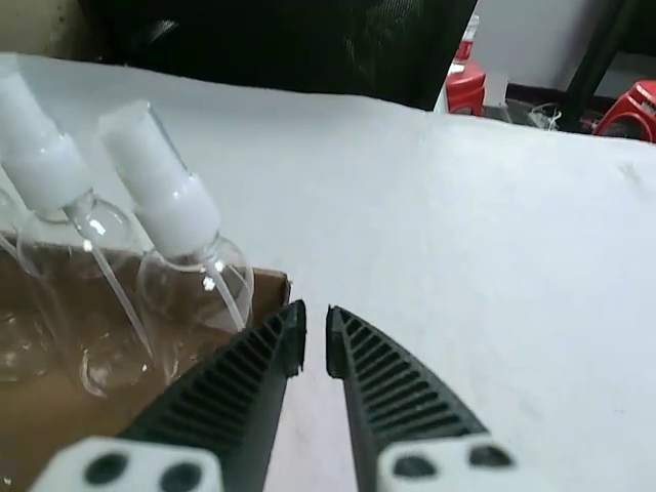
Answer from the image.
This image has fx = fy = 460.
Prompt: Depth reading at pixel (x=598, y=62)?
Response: about 1.636 m

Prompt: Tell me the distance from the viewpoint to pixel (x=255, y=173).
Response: about 0.350 m

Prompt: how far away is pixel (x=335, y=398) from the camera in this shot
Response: about 0.231 m

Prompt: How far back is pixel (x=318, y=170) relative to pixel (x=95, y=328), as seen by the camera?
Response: about 0.140 m

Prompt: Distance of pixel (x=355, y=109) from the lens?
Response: about 0.433 m

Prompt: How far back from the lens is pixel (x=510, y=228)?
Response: about 0.339 m

